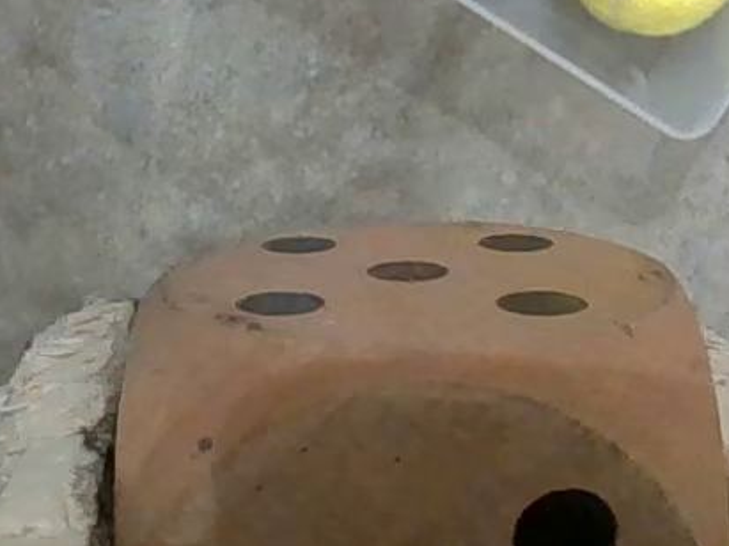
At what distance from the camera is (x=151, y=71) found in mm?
464

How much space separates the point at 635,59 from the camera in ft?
1.48

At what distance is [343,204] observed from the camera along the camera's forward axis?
47.8 centimetres

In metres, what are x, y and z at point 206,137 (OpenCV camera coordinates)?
(-0.065, -0.054, 0.470)

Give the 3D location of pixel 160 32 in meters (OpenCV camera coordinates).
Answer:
(-0.081, -0.093, 0.461)

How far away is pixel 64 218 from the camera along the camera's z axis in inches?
18.76

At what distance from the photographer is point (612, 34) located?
45.3 cm

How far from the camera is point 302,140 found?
1.546 feet

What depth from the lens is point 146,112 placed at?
46.7 centimetres

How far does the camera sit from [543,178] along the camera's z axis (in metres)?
0.48

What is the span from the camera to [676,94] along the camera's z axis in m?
0.44
